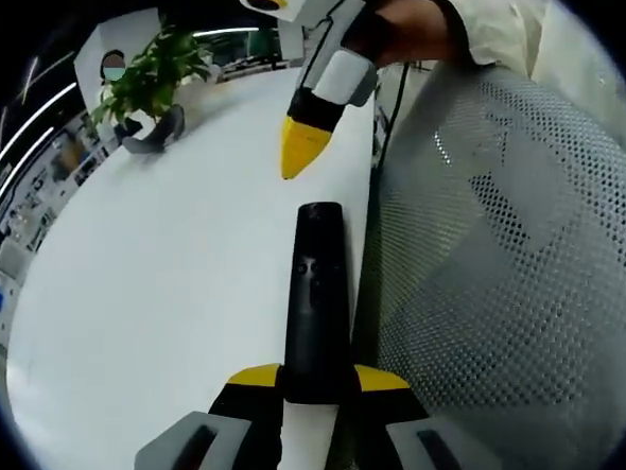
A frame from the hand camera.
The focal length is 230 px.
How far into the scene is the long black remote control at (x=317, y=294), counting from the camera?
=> 4.6 inches
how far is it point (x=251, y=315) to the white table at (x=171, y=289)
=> 3.5 inches
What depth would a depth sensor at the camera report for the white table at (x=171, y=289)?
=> 6.6 inches
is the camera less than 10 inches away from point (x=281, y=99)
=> no
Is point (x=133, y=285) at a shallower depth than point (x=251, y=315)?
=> no
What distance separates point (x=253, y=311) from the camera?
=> 5.8 inches
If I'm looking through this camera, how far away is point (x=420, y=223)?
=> 6.0 inches
